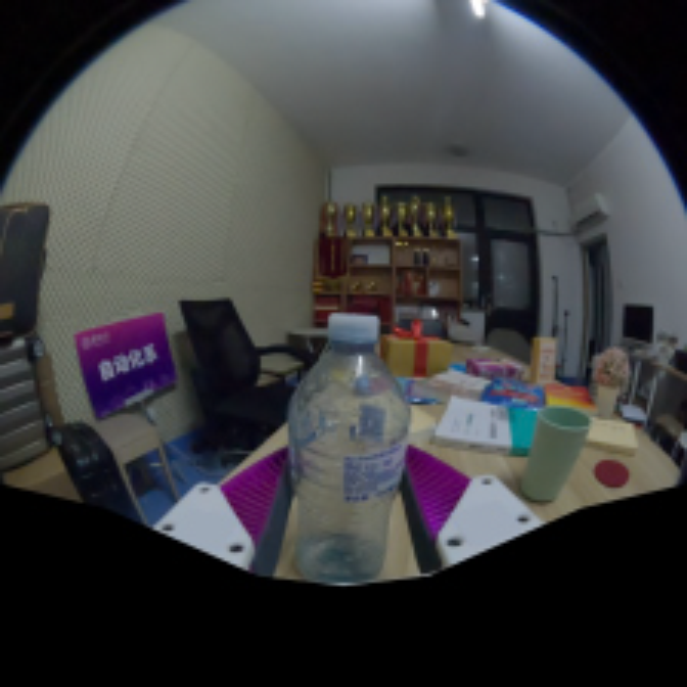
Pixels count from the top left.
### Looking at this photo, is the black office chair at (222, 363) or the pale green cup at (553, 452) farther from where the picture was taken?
the black office chair

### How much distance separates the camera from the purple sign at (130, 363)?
1.02m

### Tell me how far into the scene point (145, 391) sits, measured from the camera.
1.10m

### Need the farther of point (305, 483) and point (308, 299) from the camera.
point (308, 299)

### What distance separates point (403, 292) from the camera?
3.17m

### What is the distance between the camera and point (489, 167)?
2.82m

